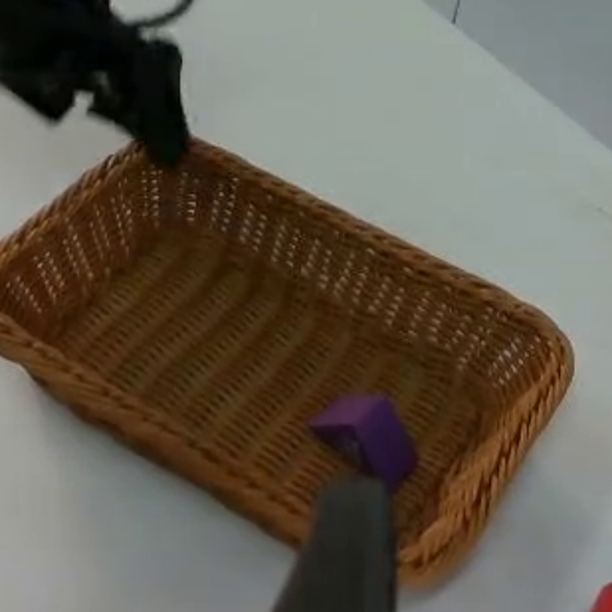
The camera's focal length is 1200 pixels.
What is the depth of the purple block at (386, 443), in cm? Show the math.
Actual size ≈ 5.4 cm
Edge pixels: (334, 404), (415, 465)
Size in pixels = sqrt((415 - 334)^2 + (465 - 404)^2) = 101 px
Depth = focal length * actual size / size in pixels = 1200 * 5.4 / 101 = 64.2 cm
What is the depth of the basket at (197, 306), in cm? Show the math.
Actual size ≈ 29.9 cm
Edge pixels: (21, 228), (511, 475)
Size in pixels = sqrt((511 - 21)^2 + (475 - 228)^2) = 549 px
Depth = focal length * actual size / size in pixels = 1200 * 29.9 / 549 = 65.4 cm
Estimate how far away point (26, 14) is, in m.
0.57
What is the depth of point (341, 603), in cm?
9.1
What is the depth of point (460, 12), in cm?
99.5
